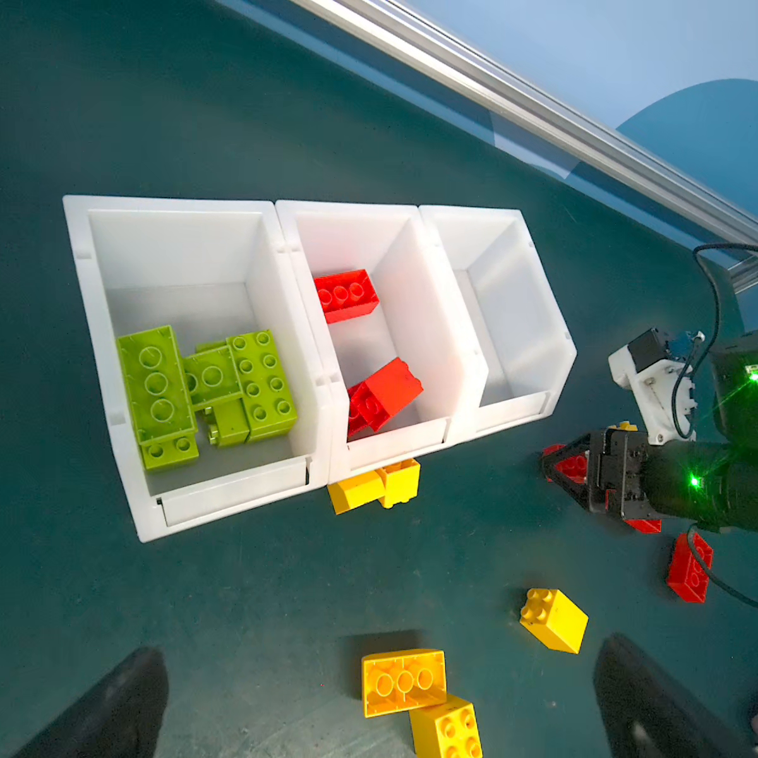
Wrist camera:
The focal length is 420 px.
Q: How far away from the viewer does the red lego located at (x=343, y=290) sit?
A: 0.357 m
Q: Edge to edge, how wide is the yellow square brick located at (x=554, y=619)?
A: 0.052 m
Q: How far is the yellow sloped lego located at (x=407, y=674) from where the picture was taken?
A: 0.300 m
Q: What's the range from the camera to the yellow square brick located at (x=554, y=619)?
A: 0.348 m
